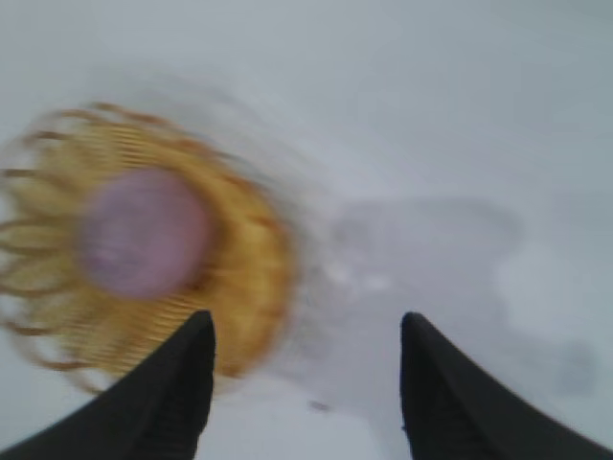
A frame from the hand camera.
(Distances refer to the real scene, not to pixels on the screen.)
how far is it the point at (504, 61) to the point at (441, 388)
No need to be exact.
220 millimetres.
how far is it the point at (298, 14) to the point at (413, 342)
No need to be exact.
237 millimetres.
how far is it the point at (151, 335) to the point at (209, 377)
No need to be exact.
162 millimetres.
Check whether the distance from the camera to the point at (413, 342) exceeds 60 millimetres.
Yes.
